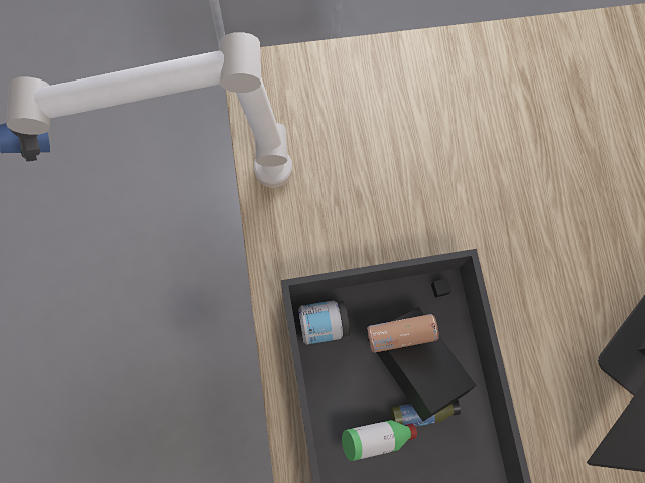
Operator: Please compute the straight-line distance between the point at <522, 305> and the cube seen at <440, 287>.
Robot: 0.19m
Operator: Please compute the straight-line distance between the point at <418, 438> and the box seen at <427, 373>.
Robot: 0.15m
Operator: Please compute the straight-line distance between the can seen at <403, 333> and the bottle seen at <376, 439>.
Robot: 0.21m
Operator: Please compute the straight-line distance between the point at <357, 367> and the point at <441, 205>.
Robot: 0.41m
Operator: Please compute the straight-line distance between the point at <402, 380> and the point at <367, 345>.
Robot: 0.13m
